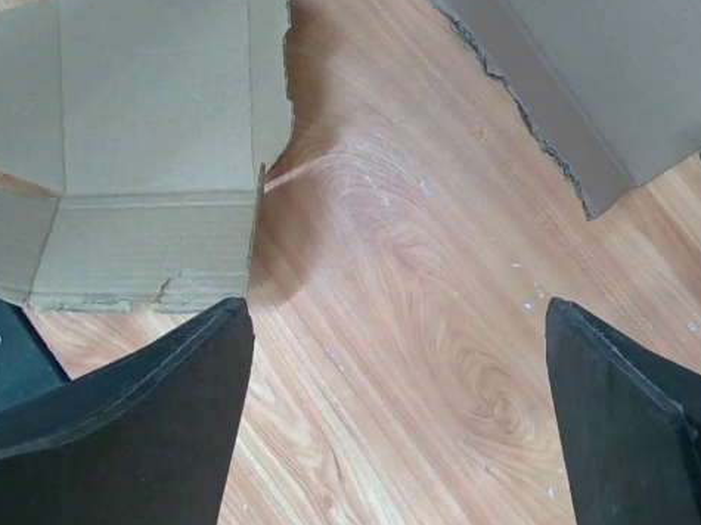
What depth would a depth sensor at the camera report for pixel (189, 295)?

Maybe 299mm.

Straight-line distance, pixel (654, 180) to pixel (657, 6)?

Around 71mm.

What is the distance between the camera and pixel (657, 6)?

245mm, roughly.

Is pixel (397, 235) more distant from the camera than 600mm?

no

Camera distance of pixel (654, 180)?

Its depth is about 252mm.

Estimate the camera's range to pixel (686, 323).

About 252mm from the camera.

